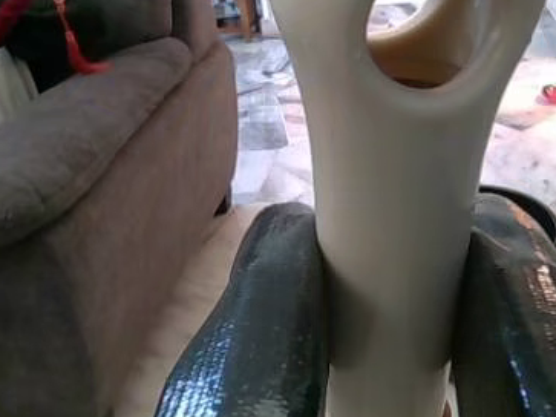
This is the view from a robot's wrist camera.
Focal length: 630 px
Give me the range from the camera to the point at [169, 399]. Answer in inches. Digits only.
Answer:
2.5
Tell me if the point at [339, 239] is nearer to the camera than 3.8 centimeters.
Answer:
No
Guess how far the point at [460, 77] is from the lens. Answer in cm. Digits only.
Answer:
6.7
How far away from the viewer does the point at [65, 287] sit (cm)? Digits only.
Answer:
91.9
